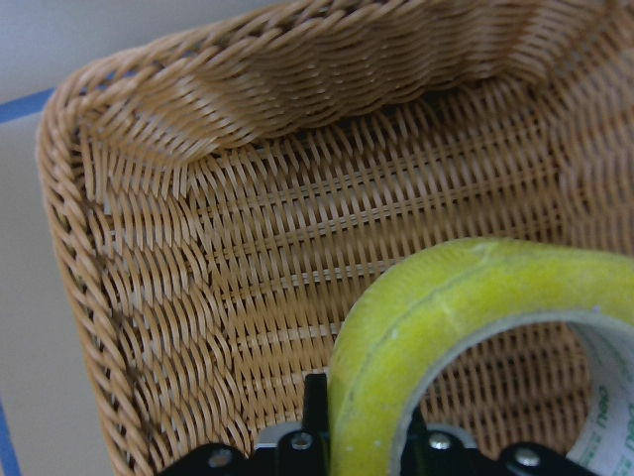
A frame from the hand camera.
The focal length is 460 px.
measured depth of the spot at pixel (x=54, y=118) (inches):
7.6
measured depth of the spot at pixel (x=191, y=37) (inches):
7.2
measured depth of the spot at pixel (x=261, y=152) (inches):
9.7
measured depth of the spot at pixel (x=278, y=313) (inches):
9.9
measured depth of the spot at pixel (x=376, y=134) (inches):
9.6
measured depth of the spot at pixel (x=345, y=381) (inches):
5.1
